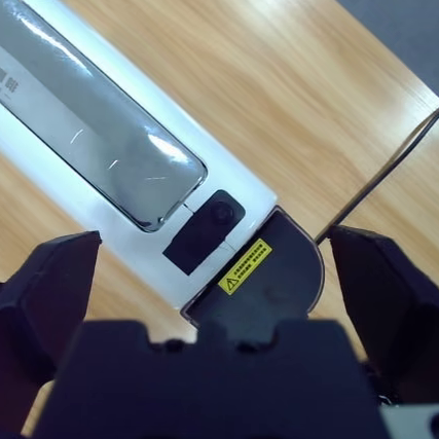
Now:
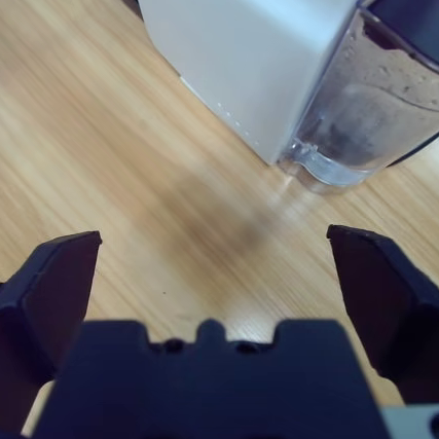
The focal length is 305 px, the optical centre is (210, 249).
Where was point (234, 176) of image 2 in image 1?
[156, 296]
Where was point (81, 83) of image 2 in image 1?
[27, 229]
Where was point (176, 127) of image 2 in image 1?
[107, 261]
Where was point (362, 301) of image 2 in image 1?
on the gripper
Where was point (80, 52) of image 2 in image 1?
[22, 202]
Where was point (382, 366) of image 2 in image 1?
on the gripper
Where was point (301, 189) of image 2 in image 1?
hidden
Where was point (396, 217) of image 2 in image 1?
hidden
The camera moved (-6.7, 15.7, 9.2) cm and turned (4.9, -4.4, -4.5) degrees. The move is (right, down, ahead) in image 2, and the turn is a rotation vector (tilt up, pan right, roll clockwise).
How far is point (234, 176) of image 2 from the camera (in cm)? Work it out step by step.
Same point in image 1: (156, 296)
Lens distortion: small
With the camera's turn undone = (156, 296) rotated by (-4.9, 4.4, 4.5) degrees = (175, 319)
Disparity in y = 319 − 176 = 143 px
Pixels from centre = 319 − 249 = 70 px
Depth = (focal length × move down − pixels from centre × move ahead) ÷ disparity = (305 × 15.7 − 70 × 9.2) ÷ 143 = (4788.5 − 644) ÷ 143 = 4144.5 ÷ 143 = 29.0 cm
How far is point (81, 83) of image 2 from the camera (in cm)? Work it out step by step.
Same point in image 1: (27, 229)
Lens distortion: small
With the camera's turn undone = (27, 229) rotated by (-4.9, 4.4, 4.5) degrees = (59, 243)
Disparity in y = 243 − 83 = 160 px
Pixels from centre = 243 − 249 = -6 px
Depth = (focal length × move down − pixels from centre × move ahead) ÷ disparity = (305 × 15.7 − (-6) × 9.2) ÷ 160 = (4788.5 − (-55.2)) ÷ 160 = 4843.7 ÷ 160 = 30.3 cm
